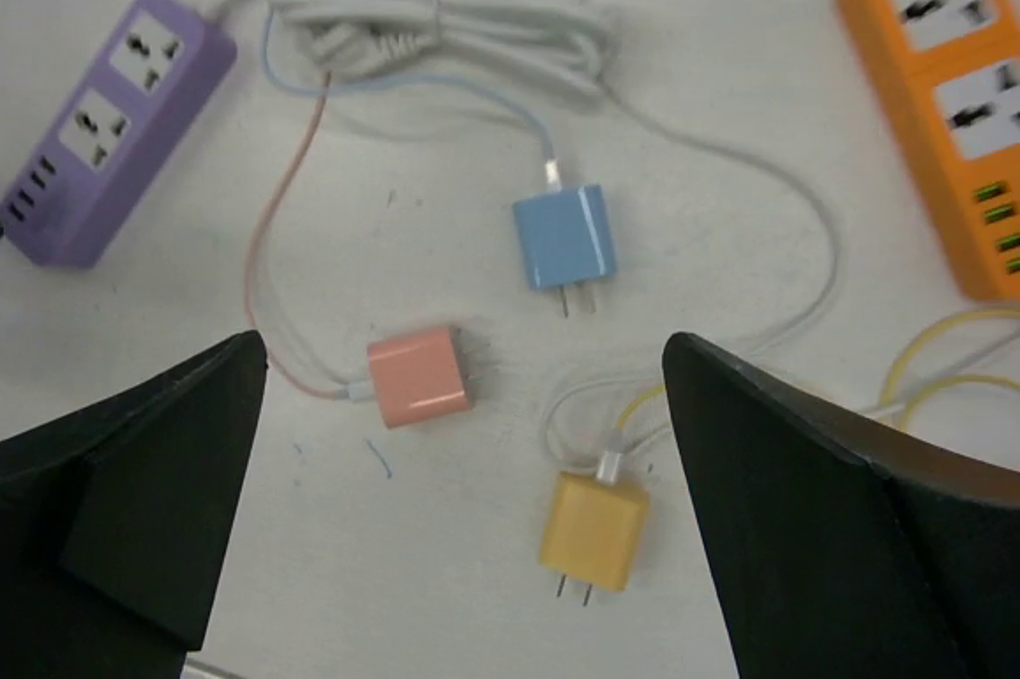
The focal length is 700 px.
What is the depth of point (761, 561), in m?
0.101
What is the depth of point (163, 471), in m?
0.101
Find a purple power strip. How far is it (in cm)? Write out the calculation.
Position in the image: (163, 62)
Edges: (31, 259), (195, 14)
Span in the image = √((195 - 31)² + (259 - 14)²) = 295 px
Physical span ≈ 15.6 cm
Distance = focal length · physical span / span in the image = 700 · 15.6 / 295 = 37.0 cm
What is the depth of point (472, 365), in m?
0.348
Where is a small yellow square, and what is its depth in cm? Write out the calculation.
Position in the image: (590, 542)
Edges: (579, 579), (606, 486)
Span in the image = √((606 - 579)² + (579 - 486)²) = 97 px
Physical span ≈ 4.3 cm
Distance = focal length · physical span / span in the image = 700 · 4.3 / 97 = 31.0 cm
